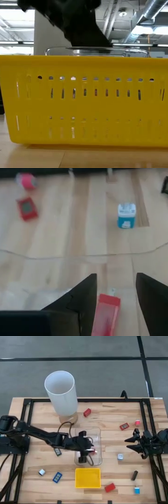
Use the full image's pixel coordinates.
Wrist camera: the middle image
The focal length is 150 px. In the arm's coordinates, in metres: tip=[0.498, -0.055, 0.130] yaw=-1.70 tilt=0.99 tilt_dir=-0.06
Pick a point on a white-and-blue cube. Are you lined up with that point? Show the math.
White-and-blue cube: at (126, 216)
Spot straight below the gripper: (121, 322)
Error right in the picture: about 0.022 m
Error up in the picture: about 0.177 m
Picture right, in the arm's axes = (cos(yaw), sin(yaw)) = (cos(-1.70), sin(-1.70)) = (-0.129, -0.992)
Picture up, in the arm's axes = (-sin(yaw), cos(yaw)) = (0.992, -0.129)
Move = error right * picture right + error up * picture up = 0.022 * (-0.129, -0.992) + 0.177 * (0.992, -0.129) = (0.173, -0.045) m
Goal = tip + move = (0.498, -0.055) + (0.173, -0.045) = (0.671, -0.100) m
Length of the move = sqrt(0.173^2 + (-0.045)^2) = 0.179 m
Lined up (within 0.02 m)? 0.179 >= 0.02, so no
